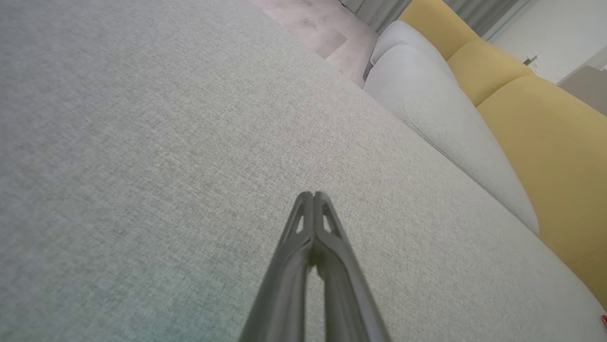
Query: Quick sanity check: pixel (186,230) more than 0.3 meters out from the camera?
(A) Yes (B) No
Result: B
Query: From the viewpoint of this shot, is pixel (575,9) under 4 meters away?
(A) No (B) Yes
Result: B
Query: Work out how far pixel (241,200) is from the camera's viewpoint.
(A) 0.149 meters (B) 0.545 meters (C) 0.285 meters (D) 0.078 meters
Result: A
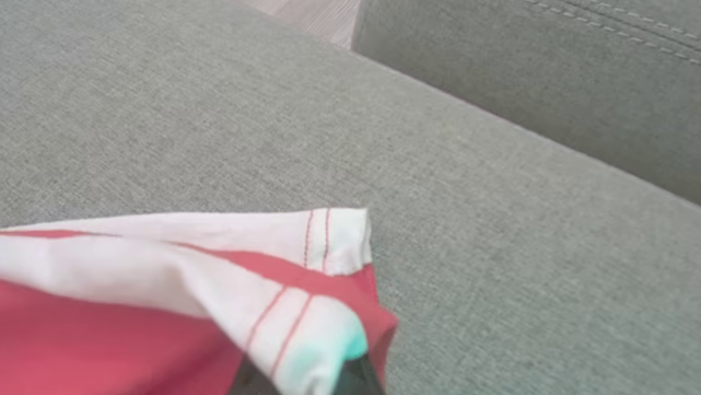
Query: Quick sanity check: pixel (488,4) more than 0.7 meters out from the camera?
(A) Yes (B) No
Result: B
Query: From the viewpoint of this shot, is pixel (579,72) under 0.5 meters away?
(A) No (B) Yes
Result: B
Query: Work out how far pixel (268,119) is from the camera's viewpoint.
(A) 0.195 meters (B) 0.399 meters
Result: A
